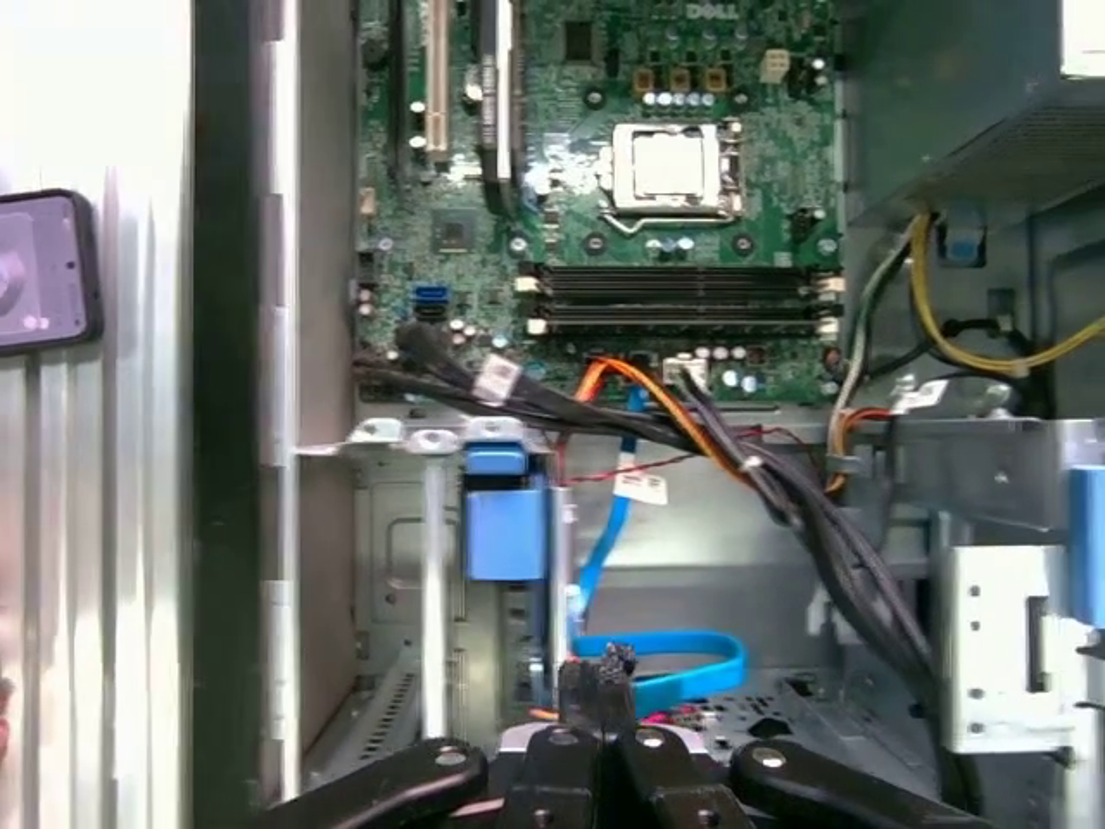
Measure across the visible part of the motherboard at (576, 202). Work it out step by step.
Actual span ~ 24.1 cm
Endpoints: (359, 202), (836, 202)
Span in pixels = 836 - 359 = 477 px
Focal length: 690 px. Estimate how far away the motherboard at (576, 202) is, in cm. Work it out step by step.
Depth = focal length * actual span / span in pixels = 690 * 24.1 / 477 = 34.9 cm
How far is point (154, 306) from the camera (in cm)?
35.6
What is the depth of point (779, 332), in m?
0.344
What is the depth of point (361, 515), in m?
0.353
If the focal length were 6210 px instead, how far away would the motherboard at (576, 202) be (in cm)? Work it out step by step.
Depth = focal length * actual span / span in pixels = 6210 * 24.1 / 477 = 313.8 cm
